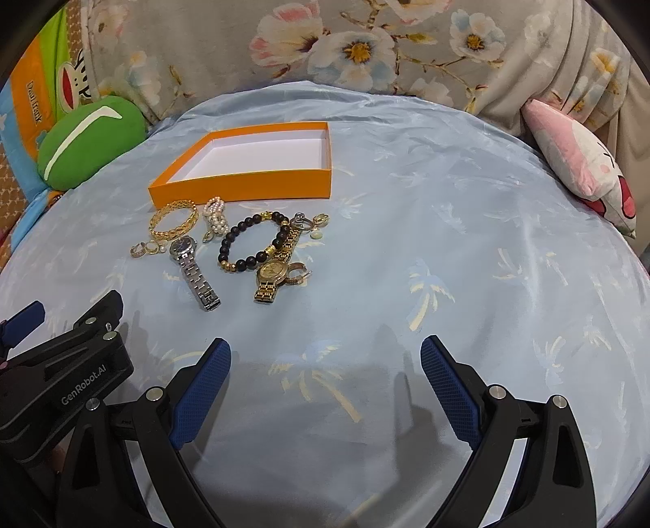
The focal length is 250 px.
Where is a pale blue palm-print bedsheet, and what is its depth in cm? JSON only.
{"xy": [452, 233], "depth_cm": 21.0}
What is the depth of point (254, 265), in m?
0.176
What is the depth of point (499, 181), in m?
0.316
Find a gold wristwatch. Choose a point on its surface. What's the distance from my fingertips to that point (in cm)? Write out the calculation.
Where the fingertips would meet: pixel (328, 342), depth ≈ 12.9 cm
Gold wristwatch: pixel (274, 272), depth ≈ 16.9 cm
Forward = object depth - fingertip depth = 16.9 - 12.9 = 4.0 cm
Right of the fingertips ≈ -3.7 cm
Down from the fingertips ≈ -3.7 cm
Distance = sqrt(forward^2 + right^2 + down^2) = sqrt(4.0^2 + (-3.7)^2 + (-3.7)^2) = 6.6 cm
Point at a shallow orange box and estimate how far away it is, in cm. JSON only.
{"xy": [283, 160], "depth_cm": 31.6}
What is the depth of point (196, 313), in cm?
15.1
